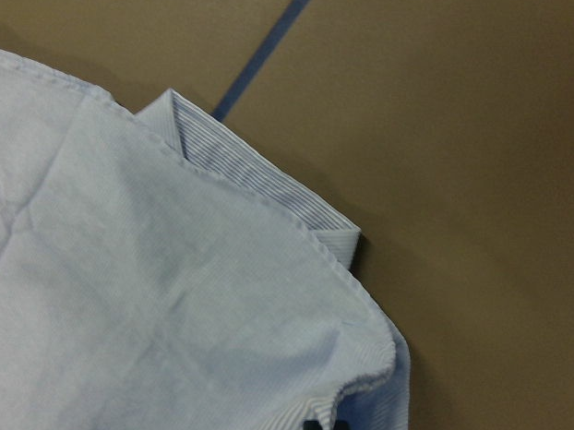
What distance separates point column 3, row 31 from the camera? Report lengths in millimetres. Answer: 340
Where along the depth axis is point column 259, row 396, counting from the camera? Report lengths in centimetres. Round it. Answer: 27
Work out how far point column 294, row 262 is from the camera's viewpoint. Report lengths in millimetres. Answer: 267
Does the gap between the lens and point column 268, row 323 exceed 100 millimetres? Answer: yes
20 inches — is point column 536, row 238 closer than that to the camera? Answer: yes
